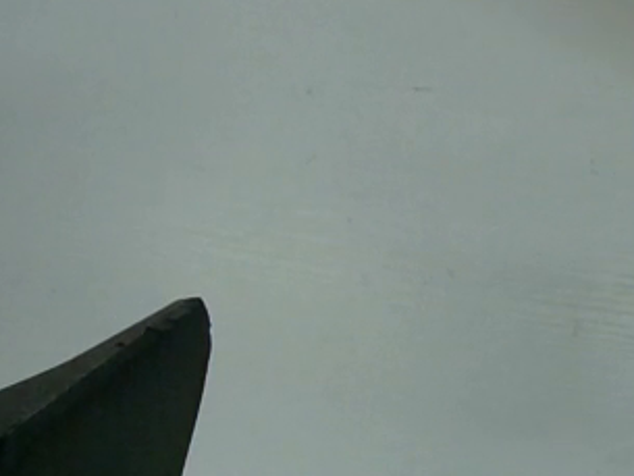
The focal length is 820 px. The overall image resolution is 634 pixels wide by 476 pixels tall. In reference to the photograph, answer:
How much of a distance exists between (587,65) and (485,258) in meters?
0.109

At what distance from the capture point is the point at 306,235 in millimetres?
417

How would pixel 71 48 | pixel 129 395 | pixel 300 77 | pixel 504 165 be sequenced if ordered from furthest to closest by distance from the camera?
pixel 71 48, pixel 300 77, pixel 504 165, pixel 129 395

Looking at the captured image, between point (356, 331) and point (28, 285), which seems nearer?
point (356, 331)

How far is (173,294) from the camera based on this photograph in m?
0.436

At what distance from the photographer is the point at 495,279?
0.374 metres

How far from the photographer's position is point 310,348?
0.400 metres

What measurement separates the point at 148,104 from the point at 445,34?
17.2 centimetres

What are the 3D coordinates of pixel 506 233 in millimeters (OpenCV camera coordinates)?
(89, -2, 378)

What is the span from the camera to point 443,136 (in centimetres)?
40.3

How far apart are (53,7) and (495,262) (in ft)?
1.058

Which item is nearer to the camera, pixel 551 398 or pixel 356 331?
pixel 551 398

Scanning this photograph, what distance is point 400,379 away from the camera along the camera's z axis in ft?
1.243

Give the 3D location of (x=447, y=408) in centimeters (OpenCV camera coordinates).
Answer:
(5.9, 7.6, 36.7)

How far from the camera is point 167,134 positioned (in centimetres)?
46.6

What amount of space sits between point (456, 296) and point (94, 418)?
28.5 centimetres

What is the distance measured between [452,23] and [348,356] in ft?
0.585

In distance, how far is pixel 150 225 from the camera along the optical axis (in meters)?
0.453

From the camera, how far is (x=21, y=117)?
507mm

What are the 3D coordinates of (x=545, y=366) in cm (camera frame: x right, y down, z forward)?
(10.1, 5.7, 35.5)

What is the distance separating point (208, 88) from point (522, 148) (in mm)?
180

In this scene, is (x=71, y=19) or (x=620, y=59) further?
(x=71, y=19)

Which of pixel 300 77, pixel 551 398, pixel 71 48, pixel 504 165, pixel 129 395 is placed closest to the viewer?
pixel 129 395
